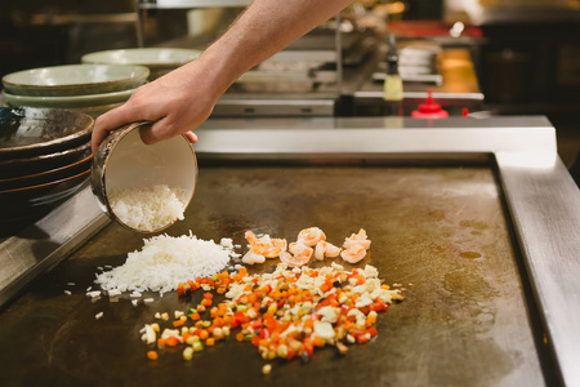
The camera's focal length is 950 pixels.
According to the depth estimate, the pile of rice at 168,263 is 1101 mm from the camera.
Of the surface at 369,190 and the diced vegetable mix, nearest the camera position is the diced vegetable mix.
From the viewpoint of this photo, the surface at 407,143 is 1418 mm away.
